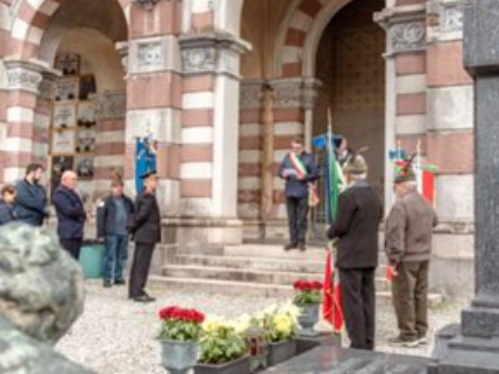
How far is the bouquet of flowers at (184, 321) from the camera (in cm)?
407.4
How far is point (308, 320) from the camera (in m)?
5.410
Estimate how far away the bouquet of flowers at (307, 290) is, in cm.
553.1
